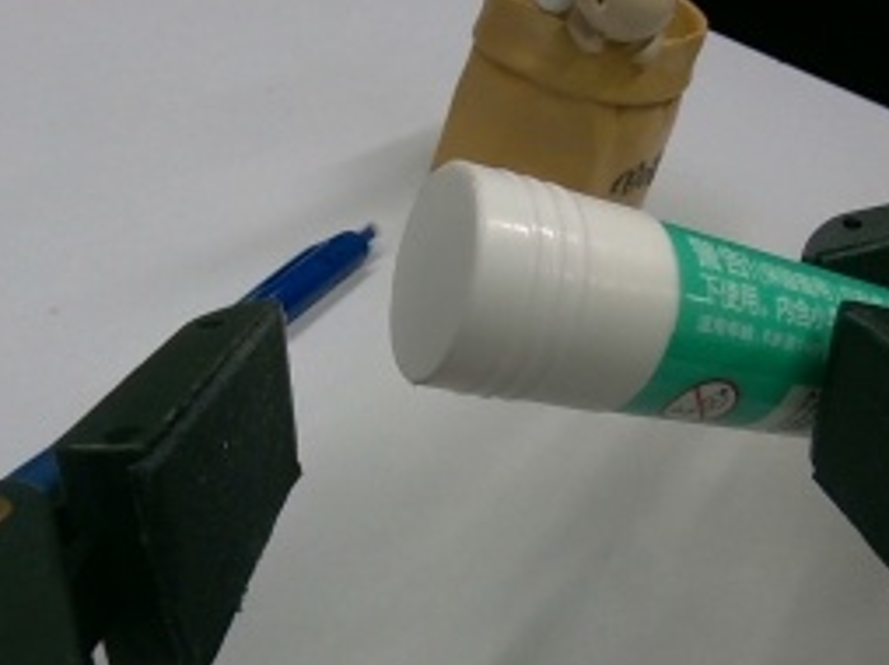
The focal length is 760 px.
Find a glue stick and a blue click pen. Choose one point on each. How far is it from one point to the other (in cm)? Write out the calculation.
Glue stick: at (575, 306), depth ≈ 8.3 cm
Blue click pen: at (327, 260), depth ≈ 22.7 cm
Gap in the image plane ≈ 6.6 cm
Depth gap = 22.7 - 8.3 = 14.4 cm
Straight-line distance = √(gap in the image plane² + depth gap²) = √(6.6² + 14.4²) = 15.8 cm
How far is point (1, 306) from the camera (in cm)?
19.9
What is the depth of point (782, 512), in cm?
20.6
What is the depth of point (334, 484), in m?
0.18
